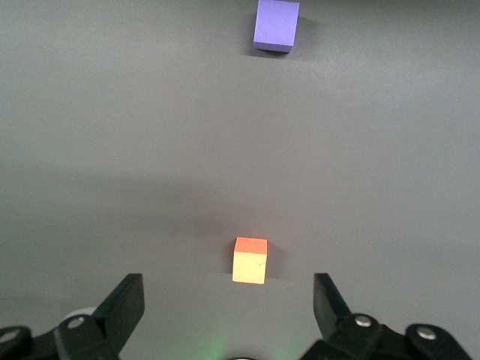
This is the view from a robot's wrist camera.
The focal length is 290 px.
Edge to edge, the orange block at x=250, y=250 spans 6 centimetres.
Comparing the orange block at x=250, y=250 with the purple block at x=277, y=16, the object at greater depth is the orange block.
